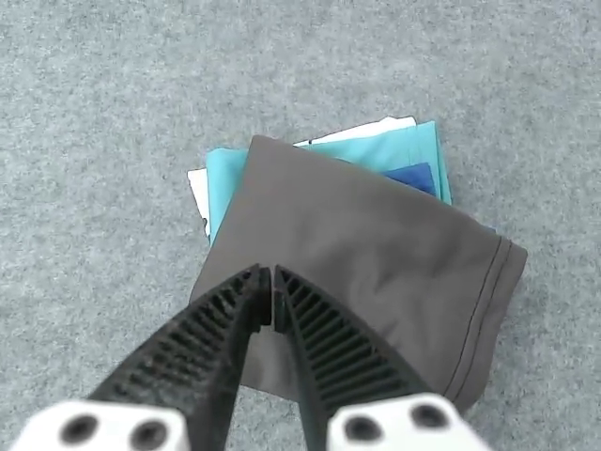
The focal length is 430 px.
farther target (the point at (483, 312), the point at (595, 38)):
the point at (595, 38)
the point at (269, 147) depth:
28.1 cm
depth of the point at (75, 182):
31.9 cm
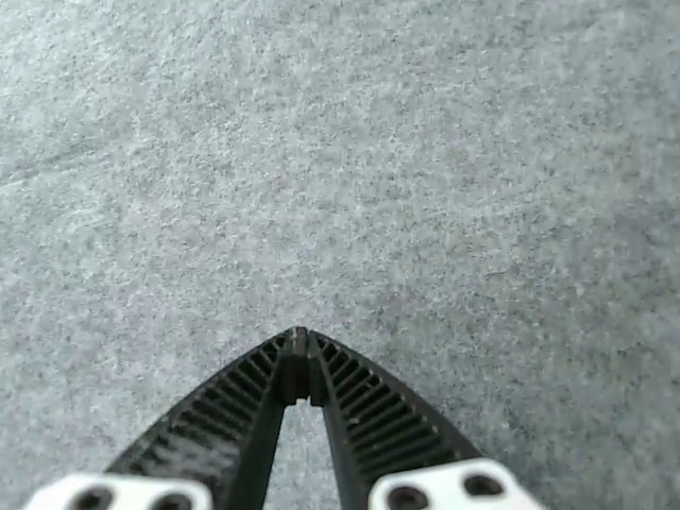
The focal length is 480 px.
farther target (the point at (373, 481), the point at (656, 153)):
the point at (656, 153)
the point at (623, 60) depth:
14.9 cm
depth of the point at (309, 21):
19.0 cm
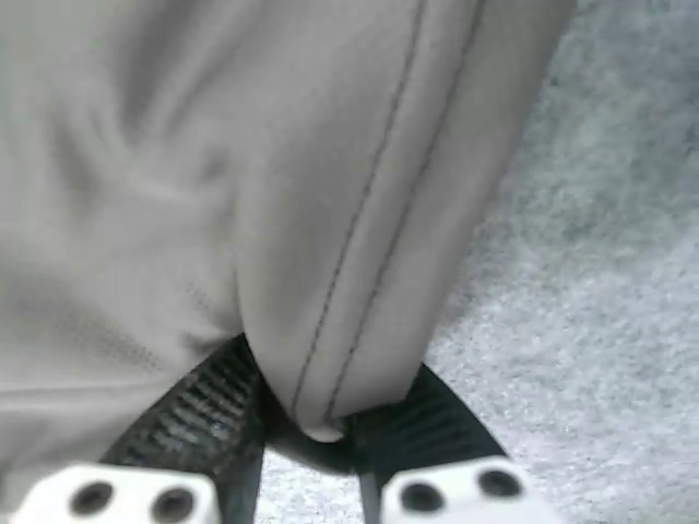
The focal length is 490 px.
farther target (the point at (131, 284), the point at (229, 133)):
the point at (131, 284)
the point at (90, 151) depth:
11.0 cm
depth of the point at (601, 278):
11.0 cm
